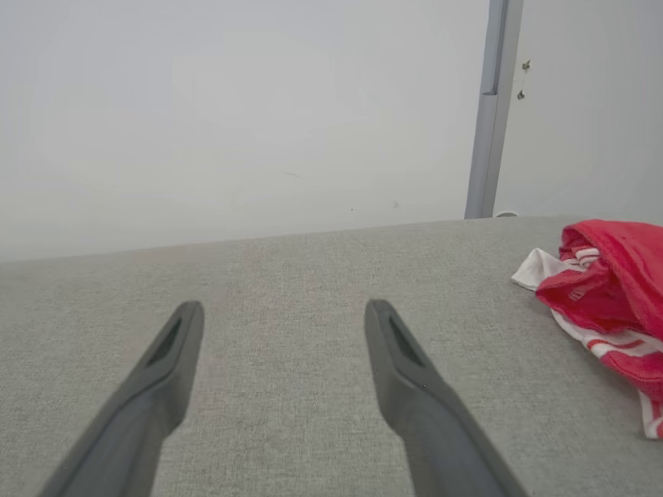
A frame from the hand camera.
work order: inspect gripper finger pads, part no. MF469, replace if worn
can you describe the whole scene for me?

two grey gripper fingers reach in from the bottom over a flat grey surface that's mostly empty. a crumpled red and white cloth lies at the right edge. behind the surface there are plain white panels with a grey vertical post between them.

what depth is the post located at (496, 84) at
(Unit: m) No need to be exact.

I'd estimate 0.60 metres.

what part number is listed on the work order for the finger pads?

part no. MF469

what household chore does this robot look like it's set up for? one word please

folding

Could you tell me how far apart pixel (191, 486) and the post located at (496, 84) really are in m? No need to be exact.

I get 0.63 metres.

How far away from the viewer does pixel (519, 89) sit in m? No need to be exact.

Pixel (519, 89) sits about 0.62 metres away.

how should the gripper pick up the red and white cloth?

pinch a raised fold gently and lift

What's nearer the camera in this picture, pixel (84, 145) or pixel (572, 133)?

Pixel (84, 145) is in front.

